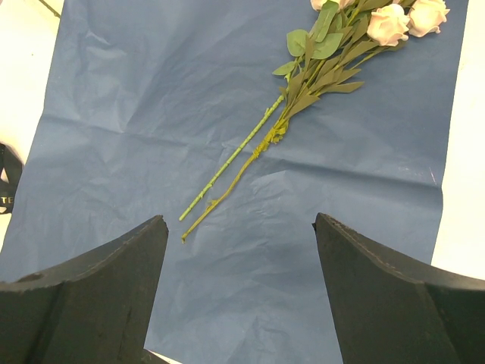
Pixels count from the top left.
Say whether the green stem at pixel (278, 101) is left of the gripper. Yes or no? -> No
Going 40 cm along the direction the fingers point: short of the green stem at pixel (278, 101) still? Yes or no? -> No
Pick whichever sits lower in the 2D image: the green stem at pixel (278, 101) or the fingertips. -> The fingertips
